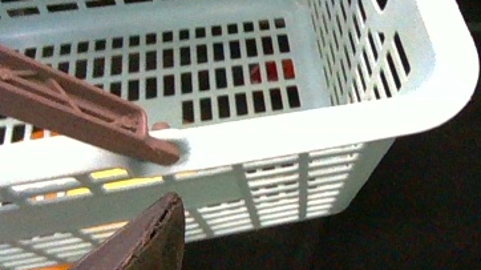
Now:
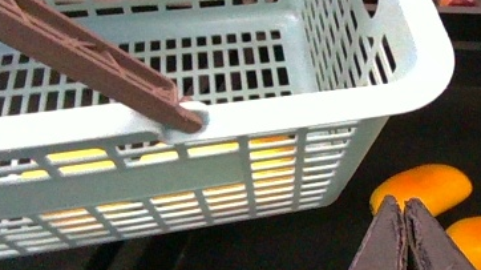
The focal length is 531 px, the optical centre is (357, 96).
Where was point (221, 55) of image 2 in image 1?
[221, 47]
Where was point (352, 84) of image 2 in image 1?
[362, 83]
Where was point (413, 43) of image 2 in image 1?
[430, 43]
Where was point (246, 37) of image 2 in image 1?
[248, 27]
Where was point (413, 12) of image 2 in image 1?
[430, 6]
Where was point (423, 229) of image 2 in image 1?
on the gripper
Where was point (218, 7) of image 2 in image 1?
out of view
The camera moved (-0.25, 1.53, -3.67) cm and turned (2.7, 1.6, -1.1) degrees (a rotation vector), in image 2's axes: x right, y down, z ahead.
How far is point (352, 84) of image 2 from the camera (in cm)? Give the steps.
Same point in image 1: (362, 83)
Lens distortion: small
With the camera's turn undone = (362, 83) rotated by (-2.7, -1.6, 1.1) degrees = (347, 108)
Disparity in y = 108 - 84 = 24 px
Pixels from centre = 108 - 96 = 12 px
Depth = (focal length * move down - pixels from centre * move ahead) / disparity = (531 * 1.53 - 12 * (-3.67)) / 24 = (812.43 - (-44.04)) / 24 = 856.47 / 24 = 35.7 cm
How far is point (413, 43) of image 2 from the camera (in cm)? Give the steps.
Same point in image 1: (430, 43)
Lens distortion: small
With the camera's turn undone = (430, 43) rotated by (-2.7, -1.6, 1.1) degrees = (415, 70)
Disparity in y = 70 - 43 = 27 px
Pixels from centre = 70 - 96 = -26 px
Depth = (focal length * move down - pixels from centre * move ahead) / disparity = (531 * 1.53 - (-26) * (-3.67)) / 27 = (812.43 - 95.42) / 27 = 717.01 / 27 = 26.6 cm
